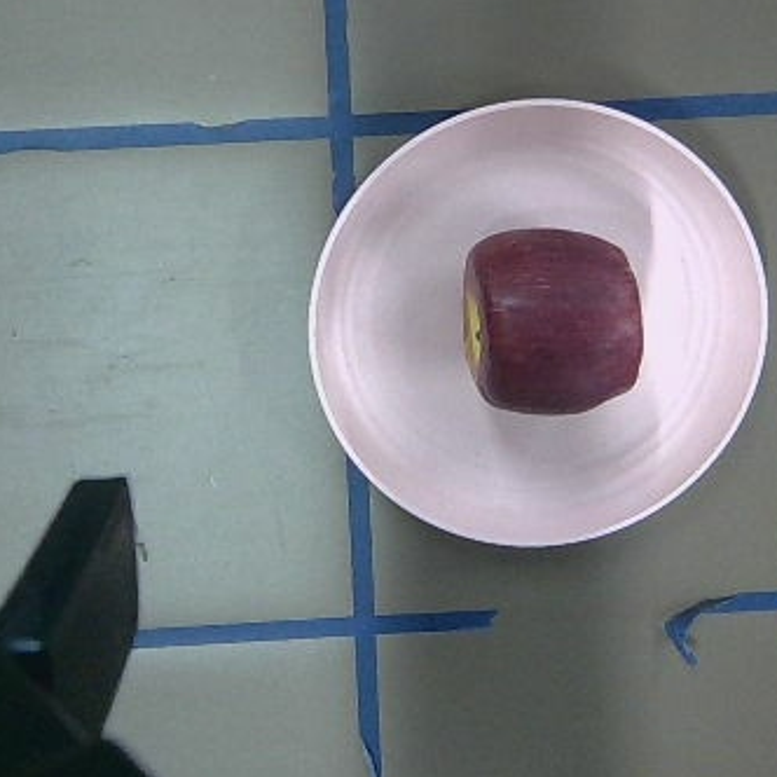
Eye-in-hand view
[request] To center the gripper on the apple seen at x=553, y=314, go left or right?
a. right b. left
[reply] a. right
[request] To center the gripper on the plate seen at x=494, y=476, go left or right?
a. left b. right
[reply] b. right
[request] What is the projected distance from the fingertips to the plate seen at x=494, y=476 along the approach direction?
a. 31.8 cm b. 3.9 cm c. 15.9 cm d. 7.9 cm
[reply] a. 31.8 cm
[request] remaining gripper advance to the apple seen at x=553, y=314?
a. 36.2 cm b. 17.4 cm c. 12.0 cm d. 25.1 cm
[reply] d. 25.1 cm
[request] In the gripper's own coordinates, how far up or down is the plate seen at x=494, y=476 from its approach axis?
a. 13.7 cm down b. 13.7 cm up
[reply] a. 13.7 cm down
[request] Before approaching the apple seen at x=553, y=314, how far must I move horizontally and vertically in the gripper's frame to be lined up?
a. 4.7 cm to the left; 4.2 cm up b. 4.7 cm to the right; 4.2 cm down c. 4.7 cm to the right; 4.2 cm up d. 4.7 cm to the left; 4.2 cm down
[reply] b. 4.7 cm to the right; 4.2 cm down
